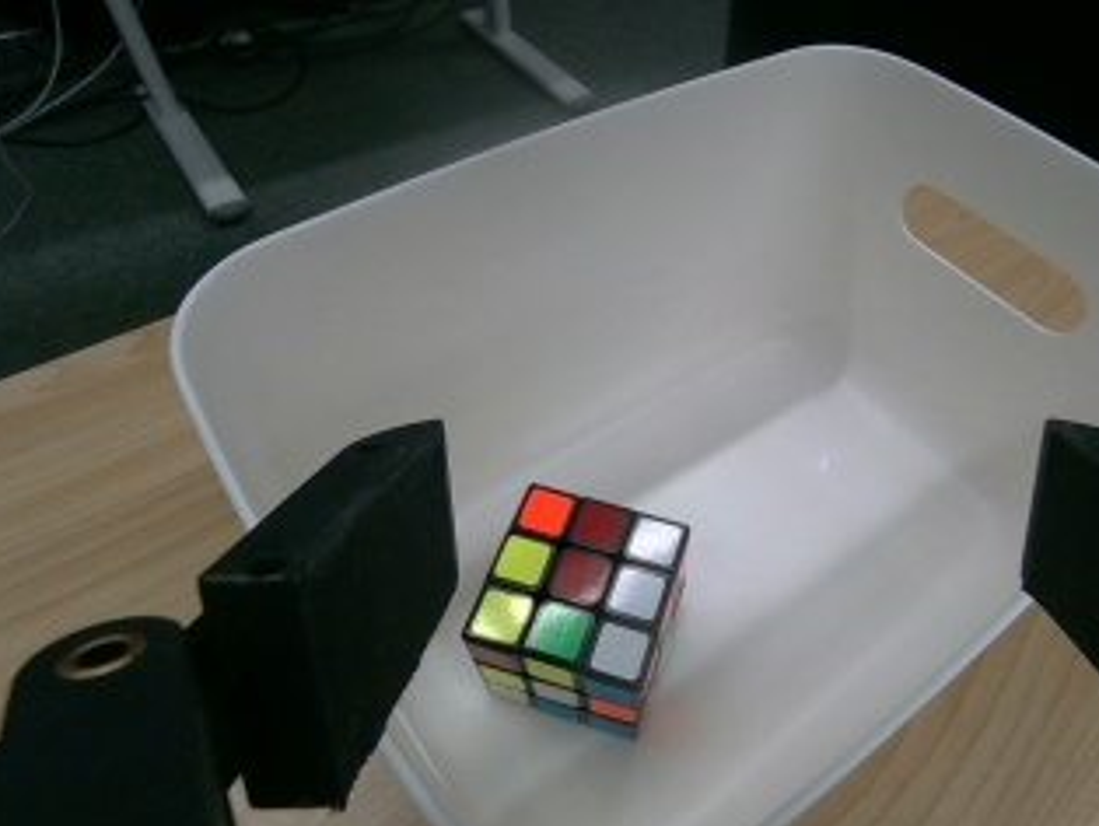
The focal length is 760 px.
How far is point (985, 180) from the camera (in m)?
0.273
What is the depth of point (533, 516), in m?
0.245
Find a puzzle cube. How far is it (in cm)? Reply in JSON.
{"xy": [586, 582], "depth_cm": 23.2}
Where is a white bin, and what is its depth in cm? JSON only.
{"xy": [645, 292], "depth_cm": 30.4}
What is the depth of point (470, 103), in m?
1.662
